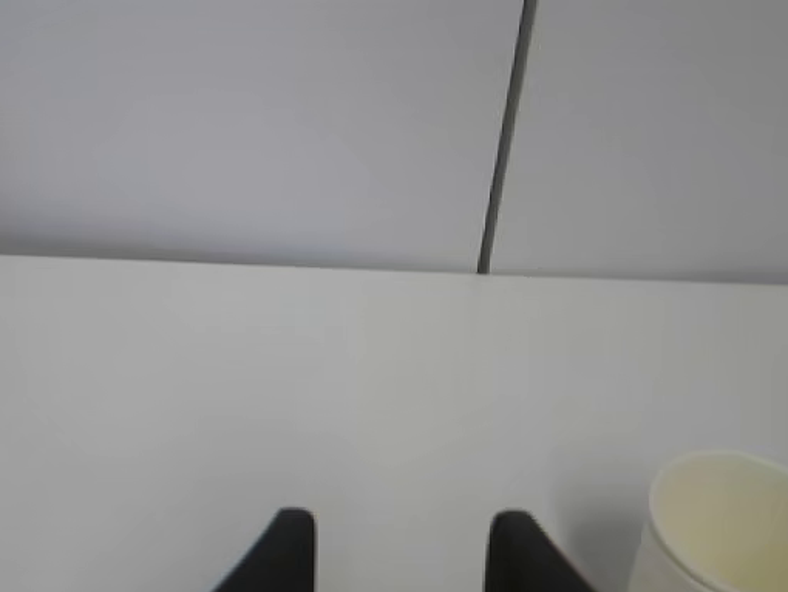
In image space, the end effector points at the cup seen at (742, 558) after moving down.
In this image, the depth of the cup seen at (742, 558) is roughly 0.32 m.
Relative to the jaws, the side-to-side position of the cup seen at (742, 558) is 0.14 m to the right.
